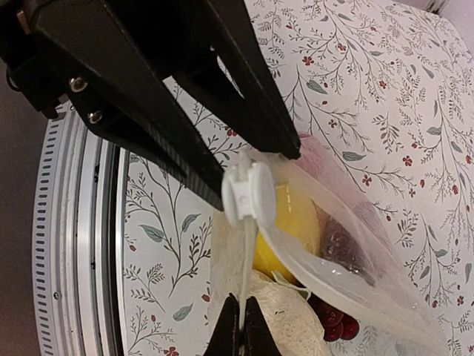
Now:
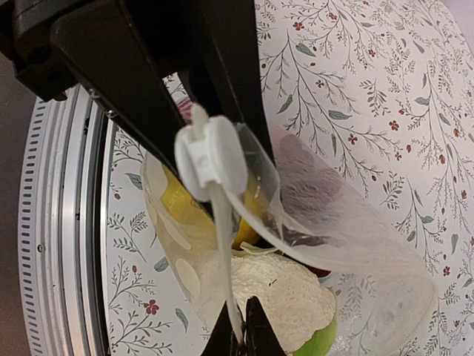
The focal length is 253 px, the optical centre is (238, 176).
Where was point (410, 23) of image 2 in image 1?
[418, 46]
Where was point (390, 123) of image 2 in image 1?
[404, 159]
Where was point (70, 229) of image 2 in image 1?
[86, 278]
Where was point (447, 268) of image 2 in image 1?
[461, 297]
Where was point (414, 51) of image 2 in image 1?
[424, 77]
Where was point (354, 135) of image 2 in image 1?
[368, 176]
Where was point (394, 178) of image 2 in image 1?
[408, 216]
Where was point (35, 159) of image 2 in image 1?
[47, 206]
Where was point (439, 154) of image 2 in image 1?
[452, 185]
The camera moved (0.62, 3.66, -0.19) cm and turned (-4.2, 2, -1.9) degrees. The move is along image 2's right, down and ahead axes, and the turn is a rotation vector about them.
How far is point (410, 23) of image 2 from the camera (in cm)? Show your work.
In image 1: (418, 46)
Lens distortion: too large to triangulate
Estimated depth: about 36.2 cm
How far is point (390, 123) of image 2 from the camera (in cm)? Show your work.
In image 1: (404, 159)
Lens distortion: too large to triangulate
Estimated depth: about 31.1 cm
